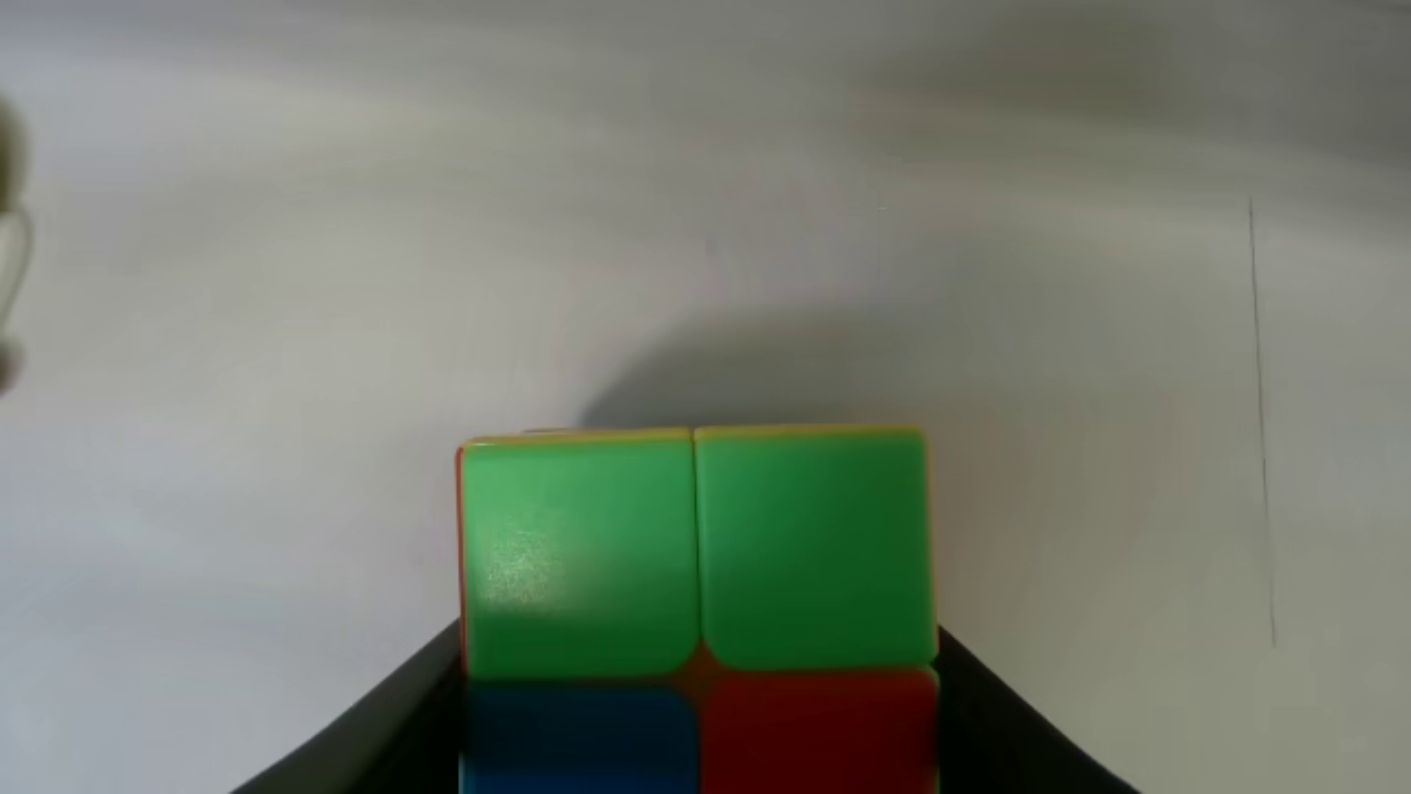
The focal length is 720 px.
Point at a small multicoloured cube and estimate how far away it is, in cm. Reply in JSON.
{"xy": [697, 614], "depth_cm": 8.2}
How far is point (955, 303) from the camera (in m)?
0.15
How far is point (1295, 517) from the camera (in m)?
0.15
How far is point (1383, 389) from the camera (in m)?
0.15
